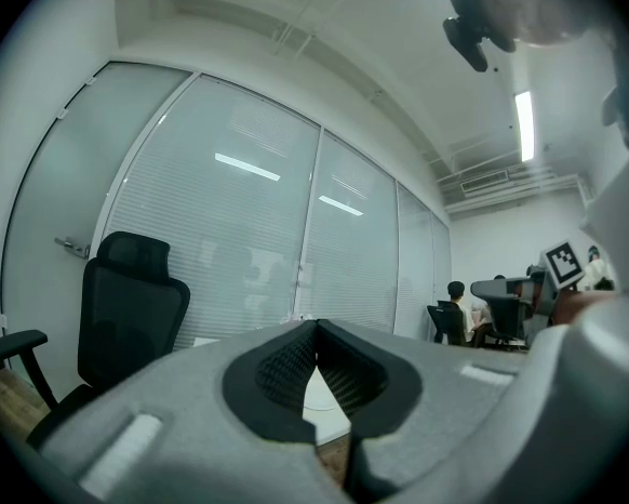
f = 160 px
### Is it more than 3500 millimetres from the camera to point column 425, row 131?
Nope

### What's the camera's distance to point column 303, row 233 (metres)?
1.019 metres

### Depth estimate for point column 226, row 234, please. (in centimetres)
78.0 centimetres

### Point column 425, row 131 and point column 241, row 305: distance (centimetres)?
316.3 centimetres

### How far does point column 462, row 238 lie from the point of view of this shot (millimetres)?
2751 millimetres

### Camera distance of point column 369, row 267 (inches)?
51.8 inches

